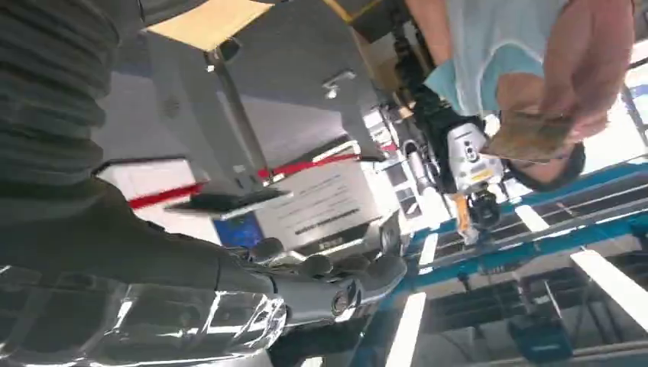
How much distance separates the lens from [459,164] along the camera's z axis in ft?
6.41

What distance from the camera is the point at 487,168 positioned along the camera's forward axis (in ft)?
6.30

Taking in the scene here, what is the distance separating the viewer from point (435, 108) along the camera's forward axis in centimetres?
201.0

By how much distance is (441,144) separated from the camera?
2028mm

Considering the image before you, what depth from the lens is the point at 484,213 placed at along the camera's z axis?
6.813 feet

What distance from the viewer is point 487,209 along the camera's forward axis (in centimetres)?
207.6

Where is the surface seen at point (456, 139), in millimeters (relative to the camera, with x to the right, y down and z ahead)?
(783, -276, 1956)

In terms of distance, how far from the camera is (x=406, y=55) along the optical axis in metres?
2.11

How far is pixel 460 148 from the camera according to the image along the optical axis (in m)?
1.95

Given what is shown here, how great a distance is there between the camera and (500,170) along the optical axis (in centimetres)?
194.3
